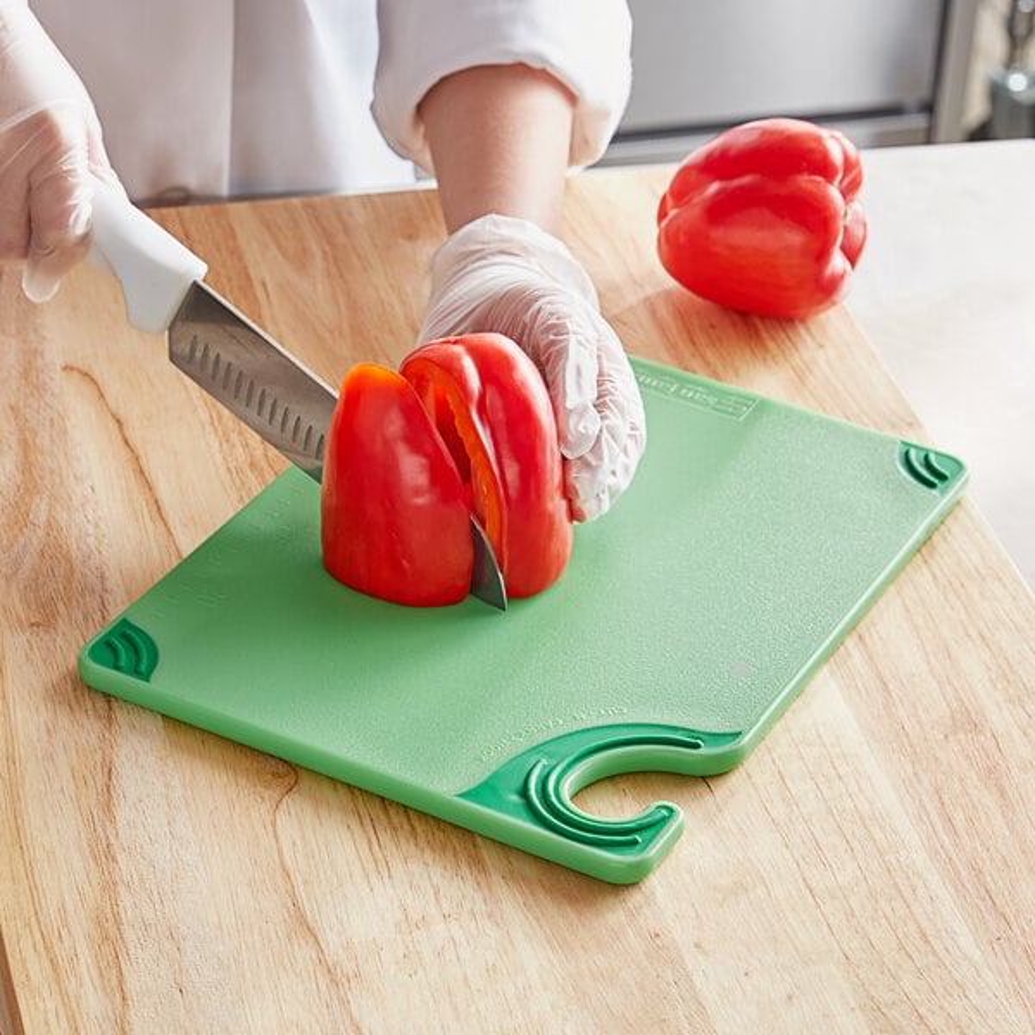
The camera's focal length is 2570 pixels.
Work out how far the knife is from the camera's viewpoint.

1000 mm.

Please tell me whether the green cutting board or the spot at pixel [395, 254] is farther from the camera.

The spot at pixel [395, 254].

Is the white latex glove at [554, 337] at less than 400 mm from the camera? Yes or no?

No.

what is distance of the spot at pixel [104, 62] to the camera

1234 mm.

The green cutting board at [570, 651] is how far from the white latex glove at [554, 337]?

133 mm.

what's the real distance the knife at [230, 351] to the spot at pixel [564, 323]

132 mm.

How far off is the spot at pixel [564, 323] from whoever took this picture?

1015 mm.

